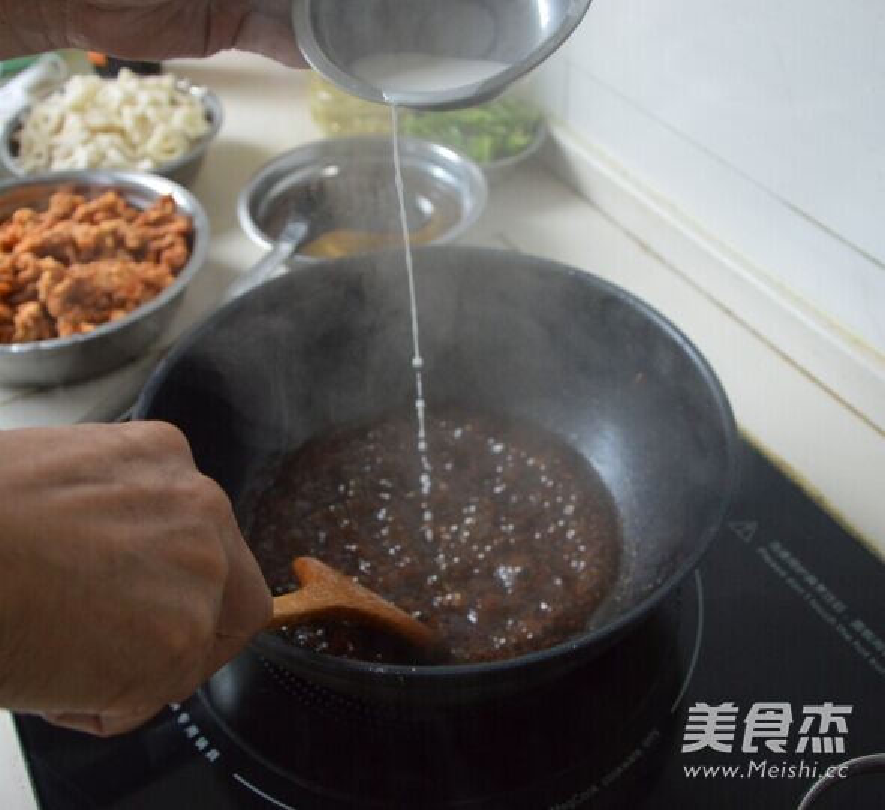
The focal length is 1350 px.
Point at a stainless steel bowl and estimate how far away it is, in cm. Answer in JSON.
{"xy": [363, 187], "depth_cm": 88.6}
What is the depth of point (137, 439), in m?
0.53
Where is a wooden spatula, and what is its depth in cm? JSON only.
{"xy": [348, 607], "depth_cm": 61.3}
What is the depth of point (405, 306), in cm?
77.0
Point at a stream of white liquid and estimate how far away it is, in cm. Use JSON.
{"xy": [415, 336], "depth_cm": 76.9}
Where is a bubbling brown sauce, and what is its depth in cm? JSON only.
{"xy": [472, 550], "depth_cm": 69.6}
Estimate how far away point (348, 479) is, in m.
0.74
